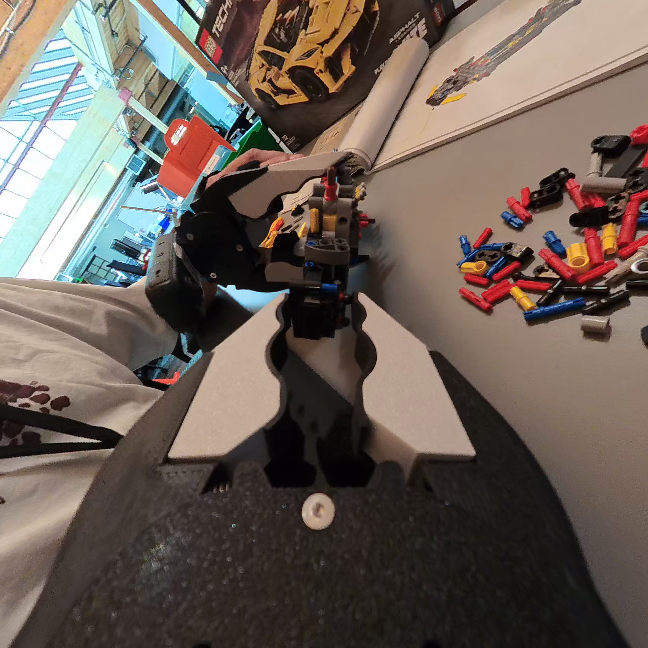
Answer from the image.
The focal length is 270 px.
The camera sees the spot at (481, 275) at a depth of 6.8 in.
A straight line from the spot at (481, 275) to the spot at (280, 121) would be 24.6 in long.
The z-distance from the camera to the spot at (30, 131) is 172.0 in.
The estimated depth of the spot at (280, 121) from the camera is 23.5 in.
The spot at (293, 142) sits 25.1 in from the camera.
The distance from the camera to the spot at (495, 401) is 5.4 in.
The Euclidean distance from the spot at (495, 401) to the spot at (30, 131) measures 280.6 in.
